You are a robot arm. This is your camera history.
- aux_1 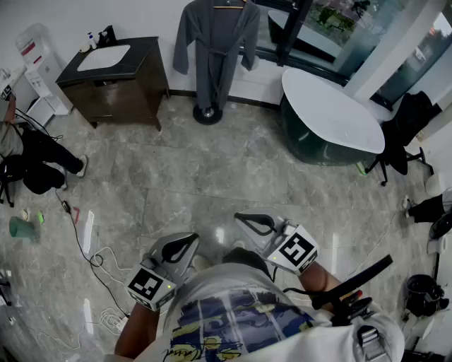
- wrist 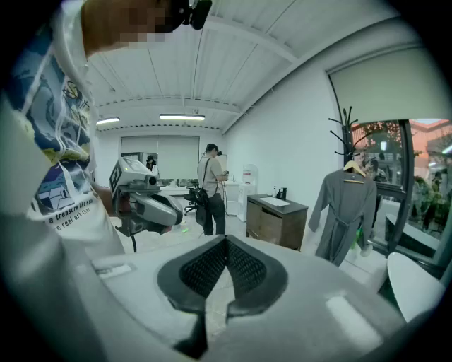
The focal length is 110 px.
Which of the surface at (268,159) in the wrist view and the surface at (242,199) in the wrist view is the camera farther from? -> the surface at (242,199) in the wrist view
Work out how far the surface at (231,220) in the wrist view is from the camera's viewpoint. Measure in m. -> 2.33 metres
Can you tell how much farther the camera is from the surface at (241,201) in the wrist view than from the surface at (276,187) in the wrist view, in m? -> 0.71 metres
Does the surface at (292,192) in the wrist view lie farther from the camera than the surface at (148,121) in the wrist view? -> no
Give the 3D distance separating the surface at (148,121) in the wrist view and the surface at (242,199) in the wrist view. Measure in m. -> 4.10 metres
